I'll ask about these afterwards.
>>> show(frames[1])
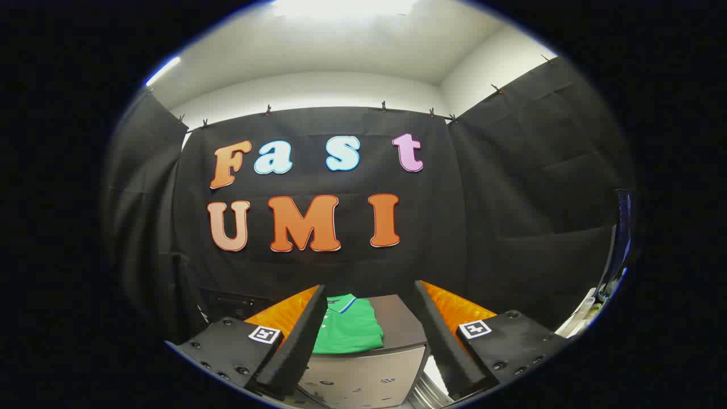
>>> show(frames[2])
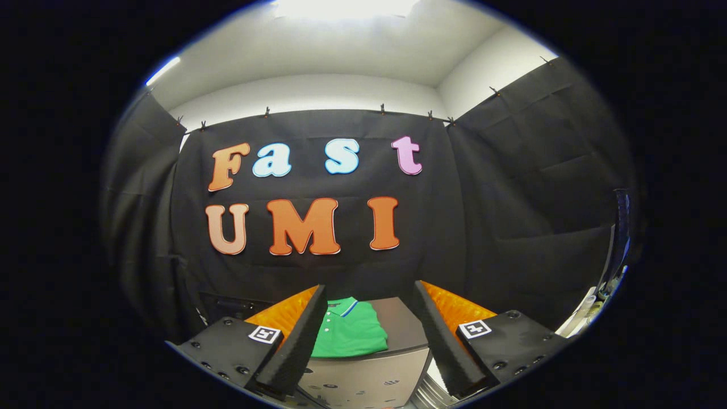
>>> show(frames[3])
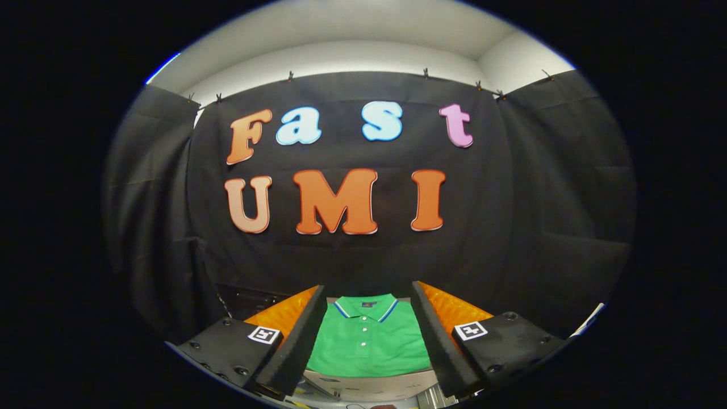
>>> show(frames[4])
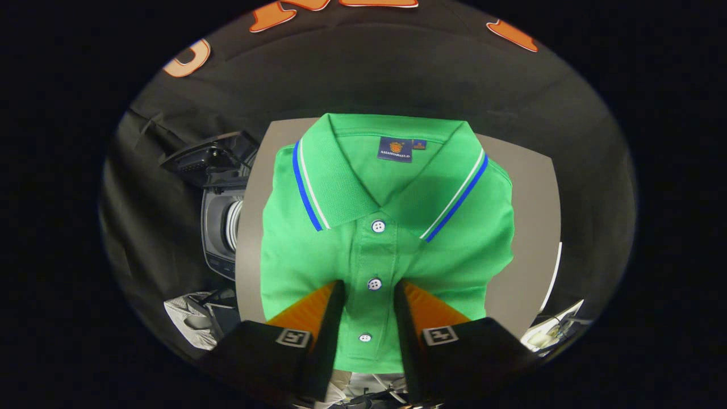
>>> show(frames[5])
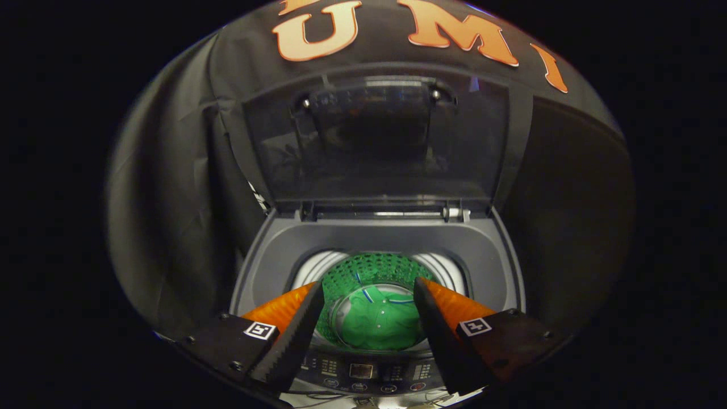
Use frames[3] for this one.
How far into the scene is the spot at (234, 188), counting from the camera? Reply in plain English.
The spot at (234, 188) sits about 79.1 centimeters away.
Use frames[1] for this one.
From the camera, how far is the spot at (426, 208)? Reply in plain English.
I'd say 111.1 centimeters.
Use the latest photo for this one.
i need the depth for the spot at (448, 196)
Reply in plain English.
About 26.1 centimeters.
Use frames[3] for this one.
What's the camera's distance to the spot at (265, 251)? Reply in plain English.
Approximately 83.5 centimeters.
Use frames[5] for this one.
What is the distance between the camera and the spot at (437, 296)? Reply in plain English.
Somewhere near 10.8 centimeters.
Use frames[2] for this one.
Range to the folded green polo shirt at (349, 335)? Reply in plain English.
Depth: 35.4 centimeters.
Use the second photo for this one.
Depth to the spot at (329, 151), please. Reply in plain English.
103.5 centimeters, roughly.
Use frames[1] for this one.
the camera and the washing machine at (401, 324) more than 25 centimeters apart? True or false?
true
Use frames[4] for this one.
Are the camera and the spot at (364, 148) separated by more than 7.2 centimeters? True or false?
true
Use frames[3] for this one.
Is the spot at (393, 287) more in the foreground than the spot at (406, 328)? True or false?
false
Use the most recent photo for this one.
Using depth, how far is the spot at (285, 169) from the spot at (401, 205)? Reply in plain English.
It's about 19.5 centimeters.
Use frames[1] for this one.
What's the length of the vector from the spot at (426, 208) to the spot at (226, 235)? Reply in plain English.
Just about 124.7 centimeters.
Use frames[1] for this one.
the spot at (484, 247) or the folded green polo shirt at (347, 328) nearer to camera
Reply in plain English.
The nearer one is the folded green polo shirt at (347, 328).
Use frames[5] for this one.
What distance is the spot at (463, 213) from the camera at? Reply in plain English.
Looks like 25.6 centimeters.
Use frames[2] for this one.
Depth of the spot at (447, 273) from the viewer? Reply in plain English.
Around 107.0 centimeters.
